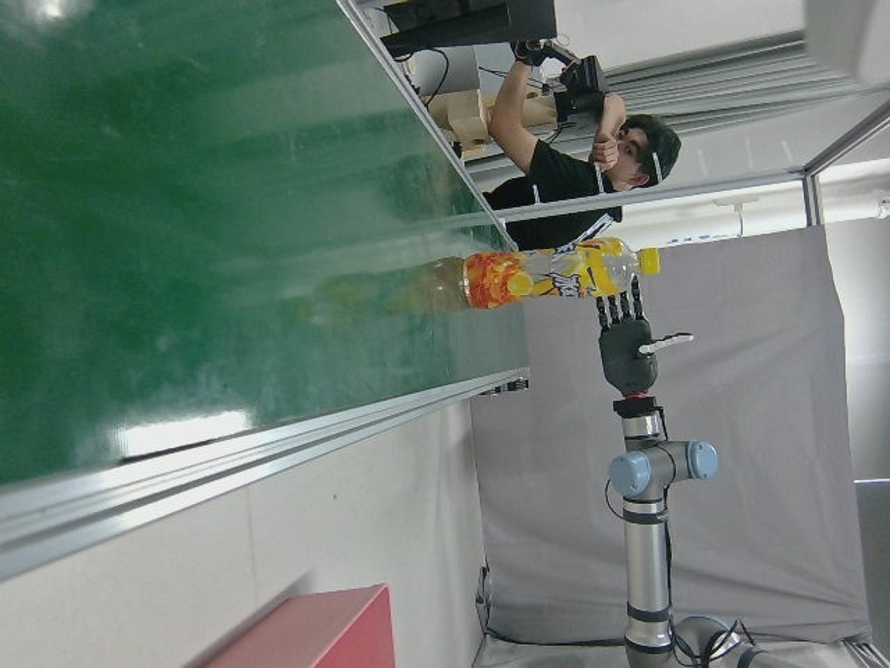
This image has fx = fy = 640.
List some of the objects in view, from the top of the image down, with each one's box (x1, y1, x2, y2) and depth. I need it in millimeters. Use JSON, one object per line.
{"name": "gray curtain", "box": [606, 32, 872, 134], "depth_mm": 2657}
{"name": "gray curtain", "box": [471, 227, 871, 644], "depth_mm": 1557}
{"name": "red box", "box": [207, 584, 395, 668], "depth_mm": 518}

